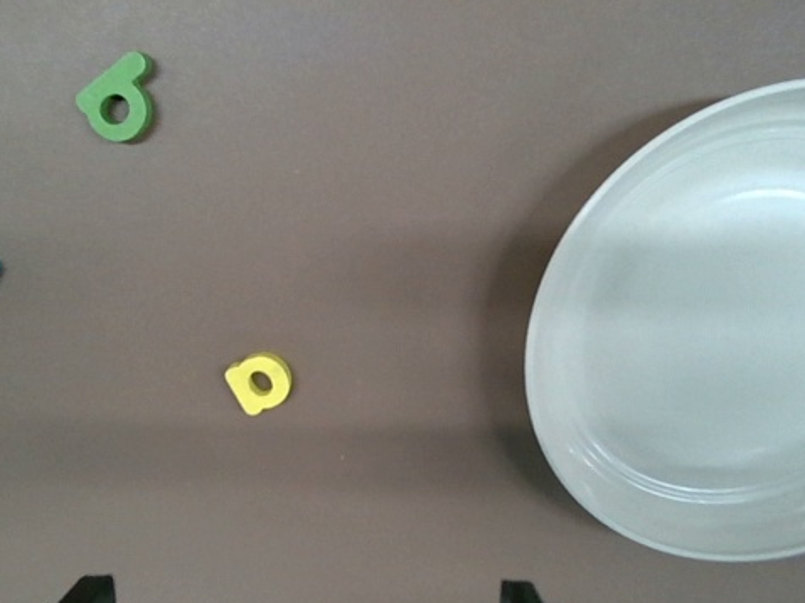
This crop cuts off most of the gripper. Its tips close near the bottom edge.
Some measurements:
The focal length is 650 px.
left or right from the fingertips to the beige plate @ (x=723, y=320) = Right
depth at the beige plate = 0.273 m
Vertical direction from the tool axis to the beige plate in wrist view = Up
